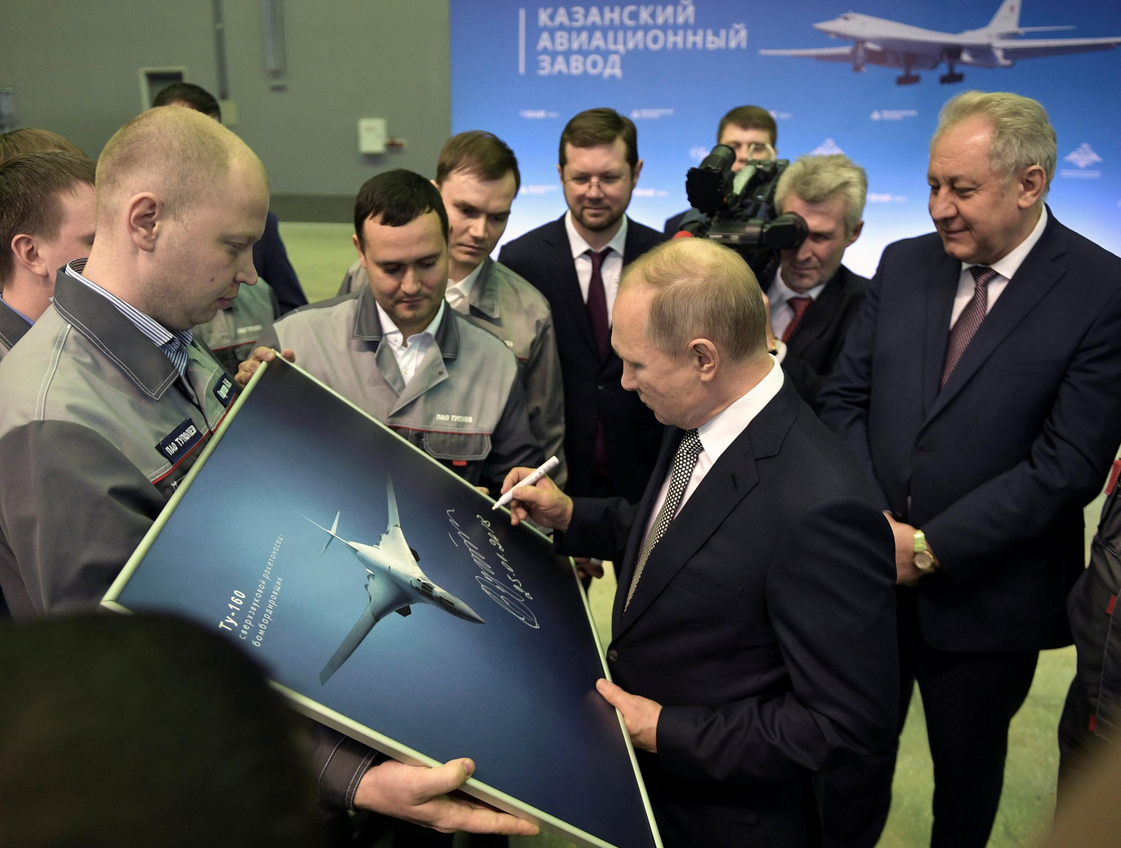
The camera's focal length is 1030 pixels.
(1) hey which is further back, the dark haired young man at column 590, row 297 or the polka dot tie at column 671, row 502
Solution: dark haired young man
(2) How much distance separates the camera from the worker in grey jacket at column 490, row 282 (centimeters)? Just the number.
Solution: 193.8
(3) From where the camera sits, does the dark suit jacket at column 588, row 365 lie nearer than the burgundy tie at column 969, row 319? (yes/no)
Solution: no
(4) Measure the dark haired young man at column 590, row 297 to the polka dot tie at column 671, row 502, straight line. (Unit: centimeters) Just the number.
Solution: 84.1
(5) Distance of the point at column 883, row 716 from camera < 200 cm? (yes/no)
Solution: yes
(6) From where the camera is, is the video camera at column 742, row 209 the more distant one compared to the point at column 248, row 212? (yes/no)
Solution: yes
